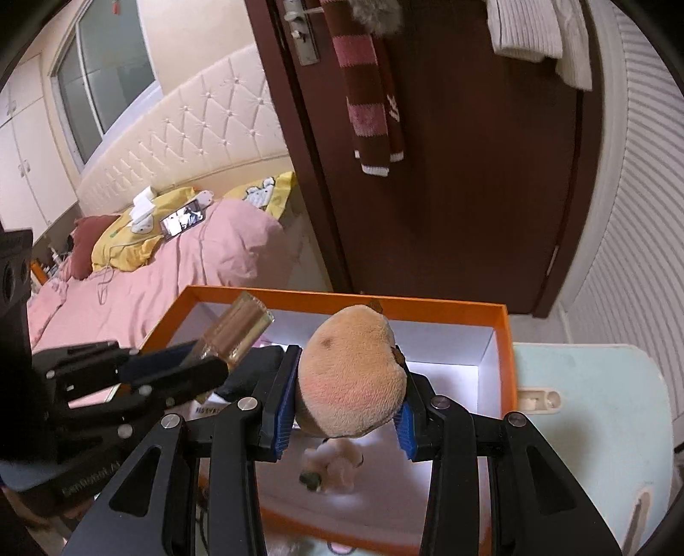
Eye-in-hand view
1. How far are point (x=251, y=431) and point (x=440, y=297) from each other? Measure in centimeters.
84.3 cm.
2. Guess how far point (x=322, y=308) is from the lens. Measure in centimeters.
16.0 cm.
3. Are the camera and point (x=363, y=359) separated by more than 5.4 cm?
Yes.
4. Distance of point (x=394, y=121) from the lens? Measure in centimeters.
45.6 cm.
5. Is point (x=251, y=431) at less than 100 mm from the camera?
Yes.
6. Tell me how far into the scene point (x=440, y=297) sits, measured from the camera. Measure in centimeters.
83.2 cm.
